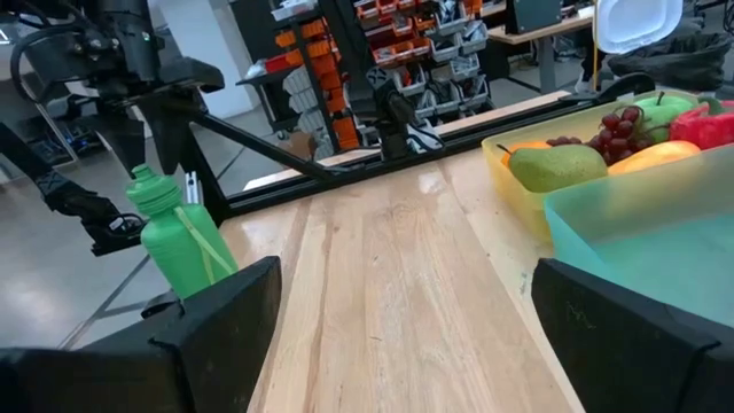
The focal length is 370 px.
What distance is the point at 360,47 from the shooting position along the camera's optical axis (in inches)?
23.08

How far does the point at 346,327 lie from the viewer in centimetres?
37.6

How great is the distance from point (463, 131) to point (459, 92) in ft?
5.154

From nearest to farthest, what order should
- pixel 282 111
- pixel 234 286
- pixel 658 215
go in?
1. pixel 234 286
2. pixel 658 215
3. pixel 282 111

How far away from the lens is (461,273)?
0.396 m

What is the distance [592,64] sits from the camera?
7.102 ft

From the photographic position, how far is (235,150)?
3.980 meters

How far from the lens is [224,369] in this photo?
73 millimetres

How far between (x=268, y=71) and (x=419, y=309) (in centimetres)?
343.3

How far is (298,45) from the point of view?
7.629 ft

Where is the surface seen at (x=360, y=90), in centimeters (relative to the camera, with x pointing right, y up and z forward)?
(-1.4, 19.4, 61.3)

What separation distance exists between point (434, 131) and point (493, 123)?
0.113 metres

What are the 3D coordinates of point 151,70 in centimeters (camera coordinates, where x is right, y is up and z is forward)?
(-21.5, 13.6, 36.4)

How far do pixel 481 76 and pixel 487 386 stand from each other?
2.088m

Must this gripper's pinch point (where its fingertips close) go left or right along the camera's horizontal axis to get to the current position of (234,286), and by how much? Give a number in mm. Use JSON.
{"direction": "left", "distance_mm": 41}

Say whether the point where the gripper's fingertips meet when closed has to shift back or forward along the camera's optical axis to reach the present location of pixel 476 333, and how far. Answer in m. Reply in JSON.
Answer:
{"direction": "forward", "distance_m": 0.214}

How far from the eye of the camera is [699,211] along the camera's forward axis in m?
0.360

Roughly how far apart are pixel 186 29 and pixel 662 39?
4944 mm

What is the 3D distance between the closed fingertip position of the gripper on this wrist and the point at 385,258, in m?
0.352

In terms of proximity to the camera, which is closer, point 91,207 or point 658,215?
point 658,215

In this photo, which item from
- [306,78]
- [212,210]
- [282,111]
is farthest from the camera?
[282,111]

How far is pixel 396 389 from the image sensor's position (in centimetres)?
29.9

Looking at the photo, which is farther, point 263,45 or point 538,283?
point 263,45

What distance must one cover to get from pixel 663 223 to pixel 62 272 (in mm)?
3763

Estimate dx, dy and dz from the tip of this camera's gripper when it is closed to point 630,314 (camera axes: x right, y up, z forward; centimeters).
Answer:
(3.9, -0.2, -4.0)

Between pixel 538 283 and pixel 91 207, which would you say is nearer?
pixel 538 283

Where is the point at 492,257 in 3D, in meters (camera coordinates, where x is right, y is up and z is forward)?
(0.134, -0.054, 0.403)
